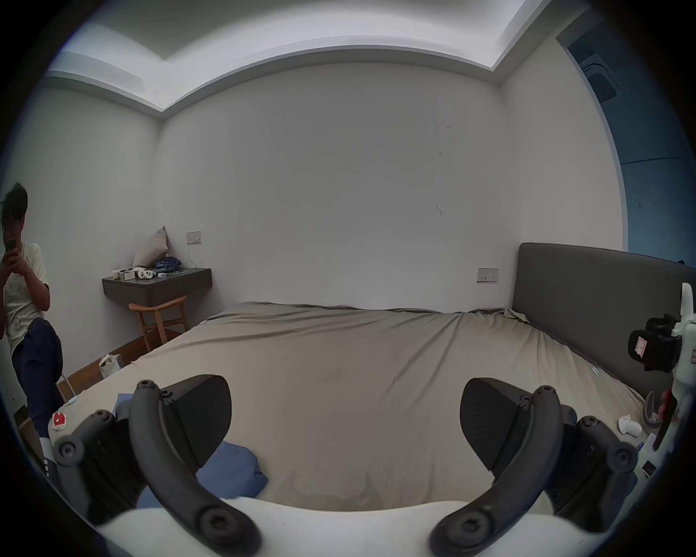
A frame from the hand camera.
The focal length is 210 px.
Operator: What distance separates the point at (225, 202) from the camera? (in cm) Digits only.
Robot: 126
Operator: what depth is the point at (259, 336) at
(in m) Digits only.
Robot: 0.87
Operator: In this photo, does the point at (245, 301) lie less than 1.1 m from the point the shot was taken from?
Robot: No.
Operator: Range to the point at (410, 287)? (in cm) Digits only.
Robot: 126
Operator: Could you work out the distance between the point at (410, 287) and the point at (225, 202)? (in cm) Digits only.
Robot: 142
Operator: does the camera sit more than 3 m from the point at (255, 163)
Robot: No.
